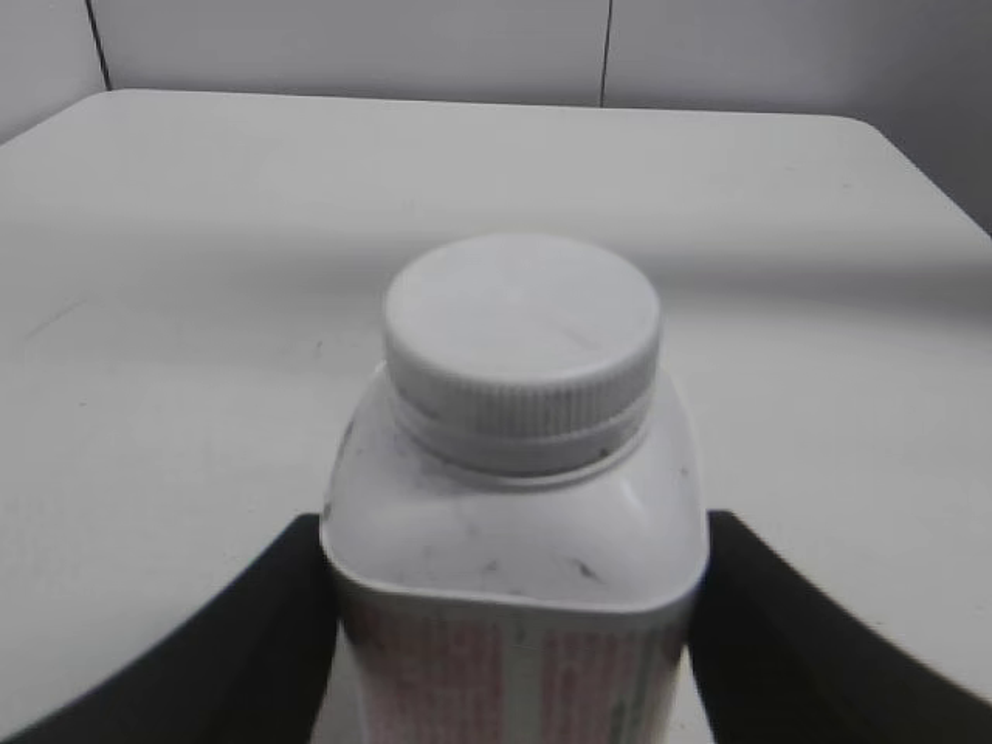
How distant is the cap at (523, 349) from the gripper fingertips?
Approximately 4.2cm.
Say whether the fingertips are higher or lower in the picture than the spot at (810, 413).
Lower.
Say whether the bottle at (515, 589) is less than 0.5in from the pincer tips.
No.
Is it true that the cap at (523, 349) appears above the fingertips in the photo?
Yes.
